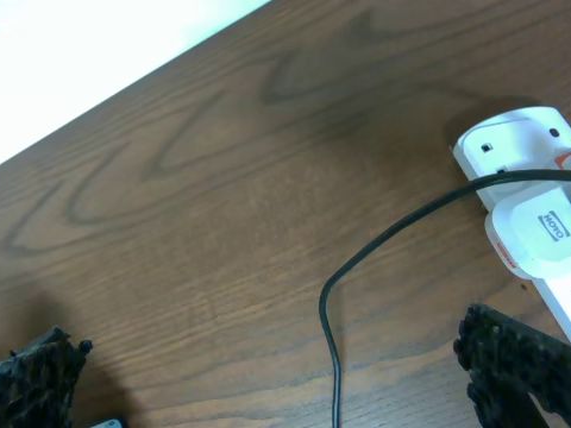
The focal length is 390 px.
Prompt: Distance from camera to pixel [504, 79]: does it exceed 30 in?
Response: No

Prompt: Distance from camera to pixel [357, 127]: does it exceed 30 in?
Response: No

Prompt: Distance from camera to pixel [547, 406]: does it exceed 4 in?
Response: No

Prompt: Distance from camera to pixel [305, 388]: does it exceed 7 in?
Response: Yes

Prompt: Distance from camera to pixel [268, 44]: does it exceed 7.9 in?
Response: Yes

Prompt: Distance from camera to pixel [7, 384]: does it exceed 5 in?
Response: No

